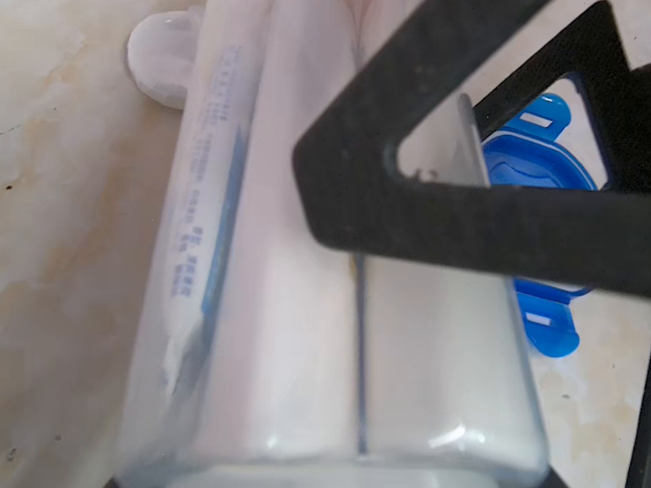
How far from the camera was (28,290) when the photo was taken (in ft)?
0.511

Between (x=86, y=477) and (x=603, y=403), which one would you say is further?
(x=603, y=403)

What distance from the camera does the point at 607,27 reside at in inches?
5.30

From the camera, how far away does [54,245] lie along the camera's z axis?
0.162 meters

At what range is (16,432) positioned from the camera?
14.3cm

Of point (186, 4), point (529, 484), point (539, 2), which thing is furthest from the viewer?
point (186, 4)

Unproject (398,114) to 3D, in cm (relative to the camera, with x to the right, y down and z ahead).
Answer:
(1.0, -1.6, 6.1)

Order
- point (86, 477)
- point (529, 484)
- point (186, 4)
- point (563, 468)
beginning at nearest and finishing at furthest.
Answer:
point (529, 484)
point (86, 477)
point (563, 468)
point (186, 4)

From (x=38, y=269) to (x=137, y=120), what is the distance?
0.218 feet

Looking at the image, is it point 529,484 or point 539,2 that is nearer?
point 539,2

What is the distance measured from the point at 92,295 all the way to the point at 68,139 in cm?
6.0

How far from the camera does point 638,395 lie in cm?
21.9

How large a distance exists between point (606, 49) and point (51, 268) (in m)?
0.192

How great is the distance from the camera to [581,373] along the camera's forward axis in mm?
213

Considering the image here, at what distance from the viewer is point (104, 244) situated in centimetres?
16.8

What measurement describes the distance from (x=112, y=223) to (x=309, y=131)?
0.421 ft

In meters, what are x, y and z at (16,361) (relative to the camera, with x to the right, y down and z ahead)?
(-0.098, 0.034, 0.148)

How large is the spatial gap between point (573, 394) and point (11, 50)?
274 millimetres

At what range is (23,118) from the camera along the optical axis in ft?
0.569

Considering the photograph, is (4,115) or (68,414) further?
(4,115)

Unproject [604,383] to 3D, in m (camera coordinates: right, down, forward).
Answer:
(0.127, 0.058, 0.215)

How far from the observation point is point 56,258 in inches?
6.35
